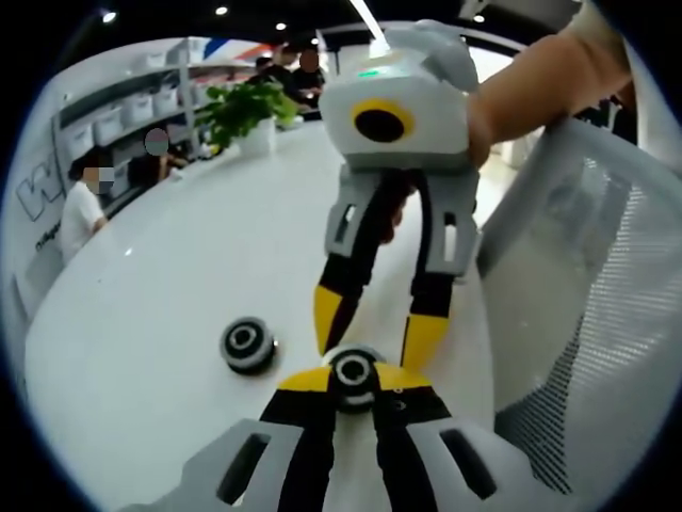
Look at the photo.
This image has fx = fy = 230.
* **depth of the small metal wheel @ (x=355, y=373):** 12 centimeters
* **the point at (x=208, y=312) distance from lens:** 18 centimeters
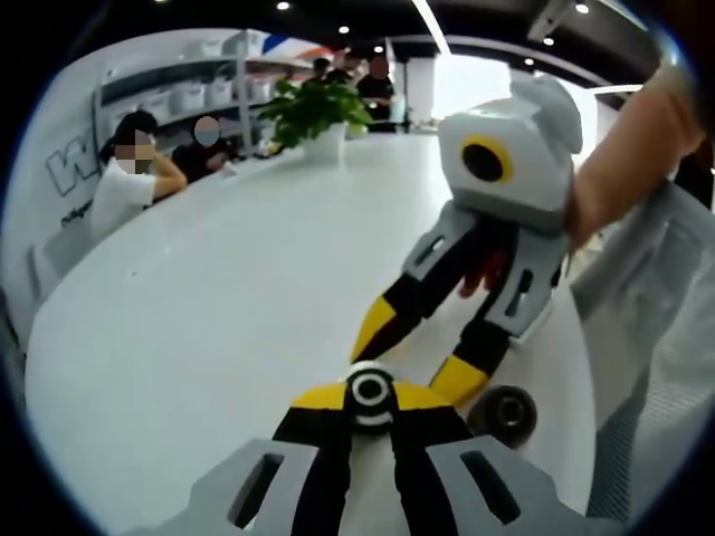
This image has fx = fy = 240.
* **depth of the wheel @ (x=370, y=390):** 13 centimeters
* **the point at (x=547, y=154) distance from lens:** 7 centimeters
